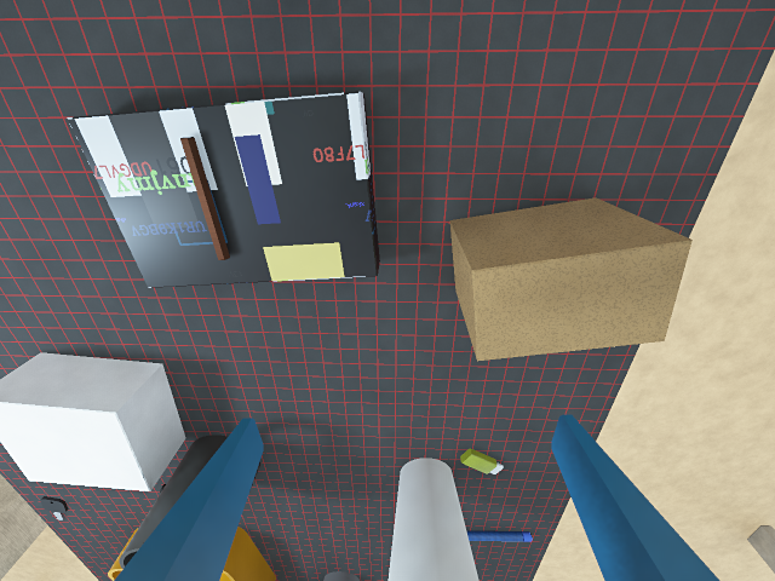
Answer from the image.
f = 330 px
- fingertip move to the plug located at [481, 461] (centimeters; positive means right and down and forward): 8.2, 20.4, 12.4
- the driver bit located at [205, 196] offset left or right of the jaws (centimeters; use signs: + is right): -10.8
- L/R offset from the gripper to the cup located at [429, 527] (centimeters; use signs: + is right): 2.7
- the box located at [564, 279] distance from fingertips (centimeters): 9.6
- Cam view up-or-down from the gripper axis for the driver bit located at [205, 196]: up
- the pen located at [499, 536] side relative to gripper (left/right): right
